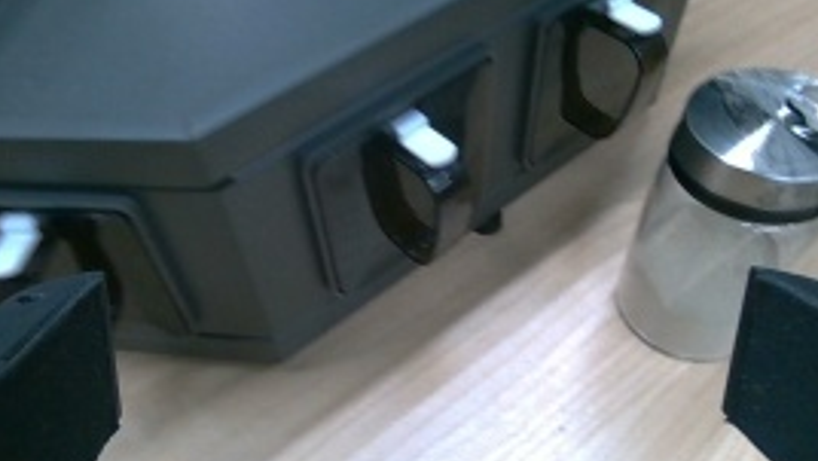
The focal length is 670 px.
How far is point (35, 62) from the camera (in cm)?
27.5
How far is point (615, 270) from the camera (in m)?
0.30
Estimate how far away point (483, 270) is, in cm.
30.4
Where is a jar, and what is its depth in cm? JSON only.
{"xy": [767, 148], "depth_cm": 20.6}
